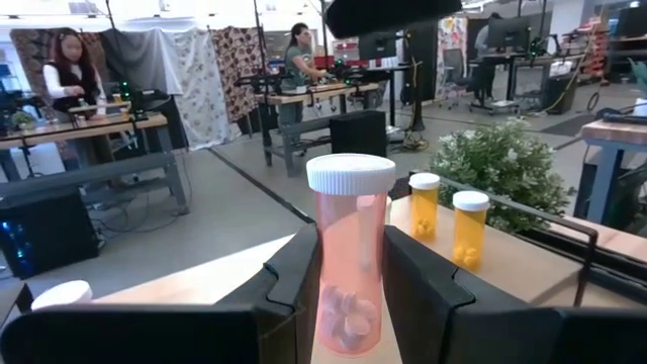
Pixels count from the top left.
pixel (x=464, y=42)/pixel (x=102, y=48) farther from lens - Pixel (x=464, y=42).
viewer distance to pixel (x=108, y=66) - 394 centimetres.
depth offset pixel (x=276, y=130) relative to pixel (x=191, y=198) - 80 centimetres.
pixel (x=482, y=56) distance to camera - 501 centimetres.
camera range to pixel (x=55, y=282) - 199 centimetres.
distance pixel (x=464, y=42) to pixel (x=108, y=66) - 503 centimetres.
